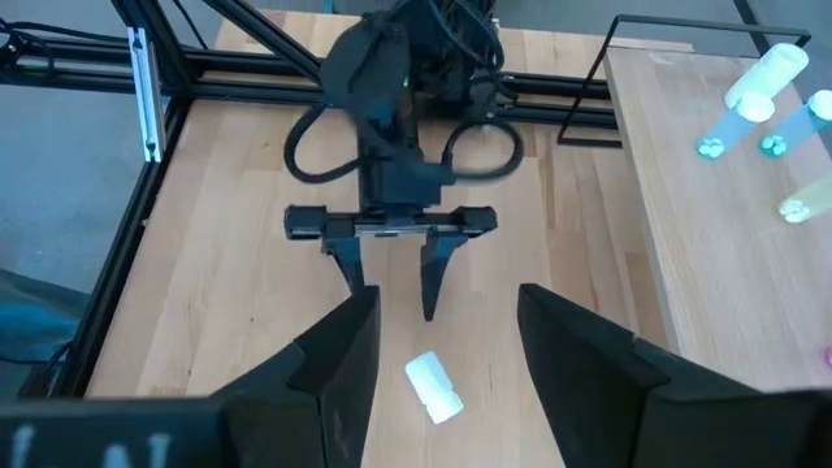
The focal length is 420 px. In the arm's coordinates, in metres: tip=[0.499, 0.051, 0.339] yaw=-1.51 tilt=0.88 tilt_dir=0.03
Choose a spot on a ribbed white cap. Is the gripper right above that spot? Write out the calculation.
Ribbed white cap: at (755, 105)
Spot straight below the gripper: (413, 420)
Offset right in the image ≈ 0.273 m
Offset up in the image ≈ 0.217 m
Image right, in the arm's axes = (cos(yaw), sin(yaw)) = (cos(-1.51), sin(-1.51)) = (0.061, -0.998)
Image up, in the arm's axes = (-sin(yaw), cos(yaw)) = (0.998, 0.061)
Move = offset right * image right + offset up * image up = 0.273 * (0.061, -0.998) + 0.217 * (0.998, 0.061) = (0.233, -0.259) m
Goal = tip + move = (0.499, 0.051) + (0.233, -0.259) = (0.732, -0.208) m
Distance to move = sqrt(0.233^2 + (-0.259)^2) = 0.348 m
Lined up (within 0.02 m)? 0.348 >= 0.02, so no
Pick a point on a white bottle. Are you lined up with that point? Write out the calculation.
White bottle: at (784, 60)
Spot straight below the gripper: (413, 420)
Offset right in the image ≈ 0.323 m
Offset up in the image ≈ 0.275 m
Image right, in the arm's axes = (cos(yaw), sin(yaw)) = (cos(-1.51), sin(-1.51)) = (0.061, -0.998)
Image up, in the arm's axes = (-sin(yaw), cos(yaw)) = (0.998, 0.061)
Move = offset right * image right + offset up * image up = 0.323 * (0.061, -0.998) + 0.275 * (0.998, 0.061) = (0.294, -0.306) m
Goal = tip + move = (0.499, 0.051) + (0.294, -0.306) = (0.793, -0.255) m
Distance to move = sqrt(0.294^2 + (-0.306)^2) = 0.424 m
Lined up (within 0.02 m)? 0.424 >= 0.02, so no
